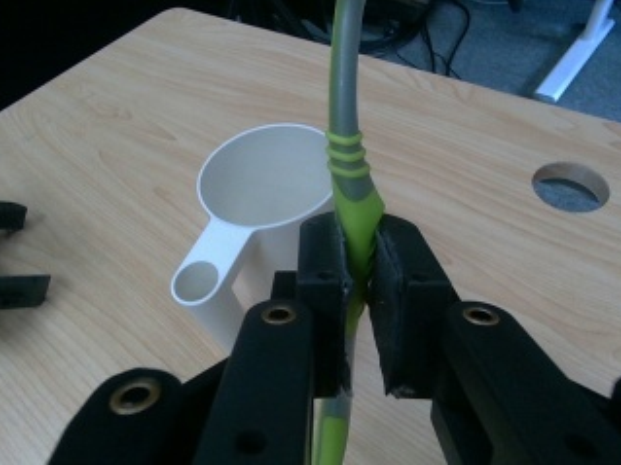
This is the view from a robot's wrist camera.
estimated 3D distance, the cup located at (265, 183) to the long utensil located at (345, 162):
170 mm
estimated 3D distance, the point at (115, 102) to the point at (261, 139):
305 mm
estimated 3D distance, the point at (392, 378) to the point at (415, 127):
317 mm
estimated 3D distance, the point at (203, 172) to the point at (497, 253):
193 mm
